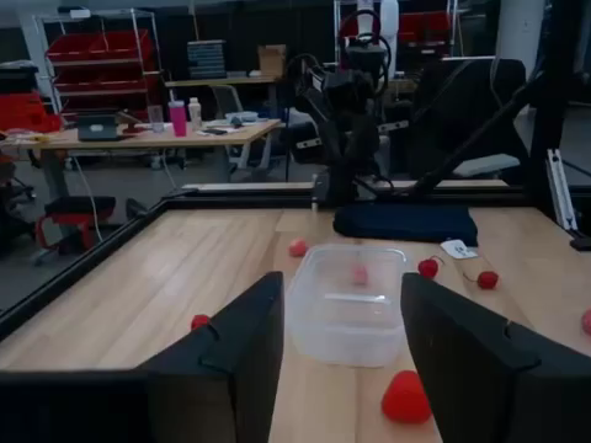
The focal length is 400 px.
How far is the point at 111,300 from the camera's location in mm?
505

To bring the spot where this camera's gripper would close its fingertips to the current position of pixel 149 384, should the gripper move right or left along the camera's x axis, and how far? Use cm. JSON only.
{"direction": "left", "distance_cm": 2.6}

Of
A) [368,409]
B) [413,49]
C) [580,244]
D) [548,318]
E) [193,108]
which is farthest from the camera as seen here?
[413,49]

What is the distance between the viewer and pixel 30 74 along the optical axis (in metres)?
2.741

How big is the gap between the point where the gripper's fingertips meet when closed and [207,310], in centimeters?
39.4

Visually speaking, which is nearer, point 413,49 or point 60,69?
point 413,49

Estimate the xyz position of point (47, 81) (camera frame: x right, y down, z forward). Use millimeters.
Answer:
(-2736, -1542, 4461)

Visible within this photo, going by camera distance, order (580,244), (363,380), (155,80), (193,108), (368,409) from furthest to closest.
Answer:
(155,80) → (193,108) → (580,244) → (363,380) → (368,409)

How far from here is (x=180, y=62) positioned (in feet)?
14.865

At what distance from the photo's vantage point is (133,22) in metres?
4.373

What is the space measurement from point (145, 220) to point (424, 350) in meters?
0.745

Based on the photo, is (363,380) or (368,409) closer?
(368,409)

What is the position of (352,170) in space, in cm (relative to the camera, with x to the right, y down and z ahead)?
(11.0, -9.8, 76.4)

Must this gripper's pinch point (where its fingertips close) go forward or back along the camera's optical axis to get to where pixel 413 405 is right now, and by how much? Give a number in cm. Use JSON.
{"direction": "forward", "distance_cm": 19.5}

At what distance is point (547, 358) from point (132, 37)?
507.4cm

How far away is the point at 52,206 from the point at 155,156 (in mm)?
1582

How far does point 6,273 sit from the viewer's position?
258.1cm

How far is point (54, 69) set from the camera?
442.1 centimetres

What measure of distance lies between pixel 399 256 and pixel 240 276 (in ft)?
0.715

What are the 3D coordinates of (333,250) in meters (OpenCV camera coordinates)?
(0.048, 0.037, 0.506)

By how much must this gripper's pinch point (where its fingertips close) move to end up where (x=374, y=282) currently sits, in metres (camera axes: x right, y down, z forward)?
(0.090, 0.059, 0.405)

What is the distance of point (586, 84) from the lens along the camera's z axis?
2.111 ft

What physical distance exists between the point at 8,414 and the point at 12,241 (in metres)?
3.675

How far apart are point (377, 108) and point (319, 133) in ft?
0.352

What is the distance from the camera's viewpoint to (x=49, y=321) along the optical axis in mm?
468

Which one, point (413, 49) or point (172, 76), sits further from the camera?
point (172, 76)

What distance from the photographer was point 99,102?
4426mm
